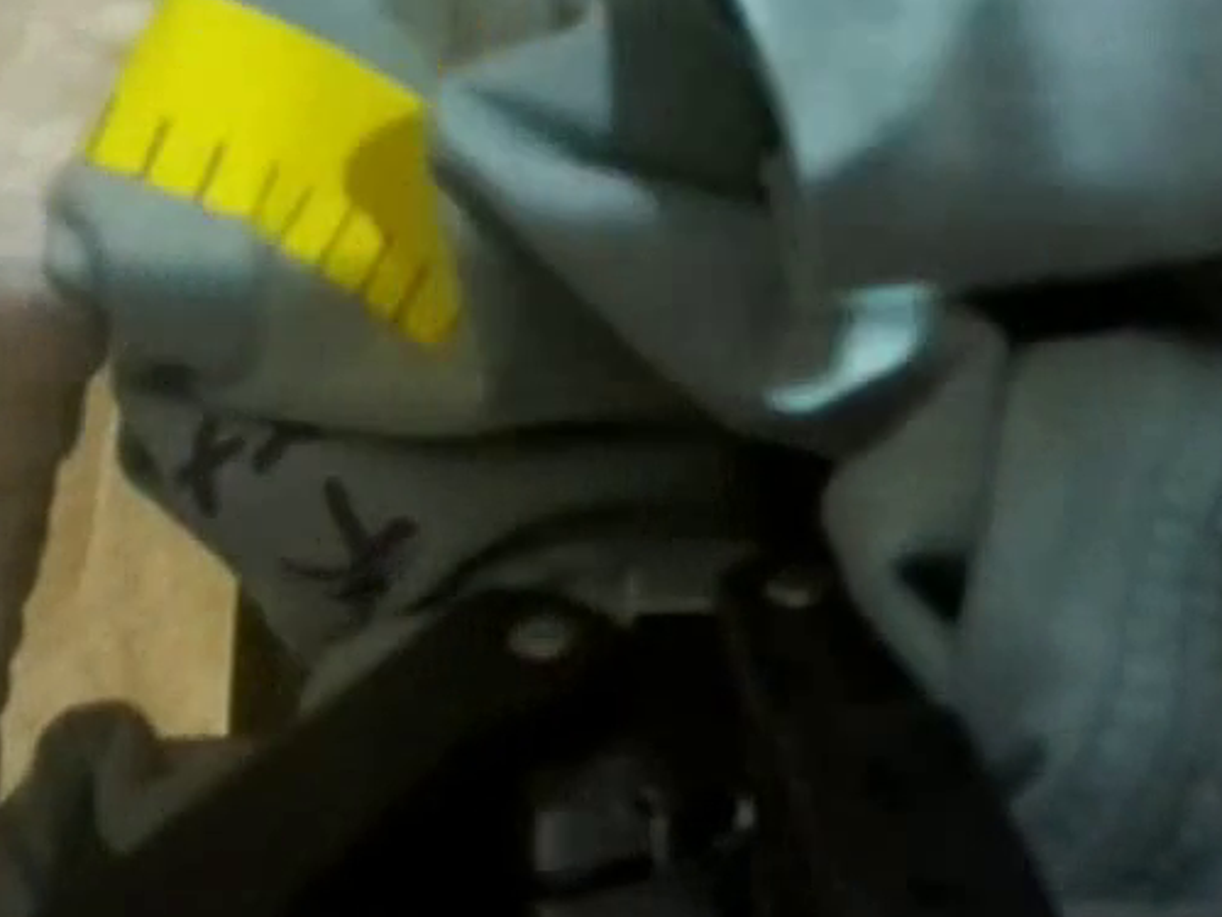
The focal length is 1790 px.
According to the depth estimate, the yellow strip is 6 inches from the camera.
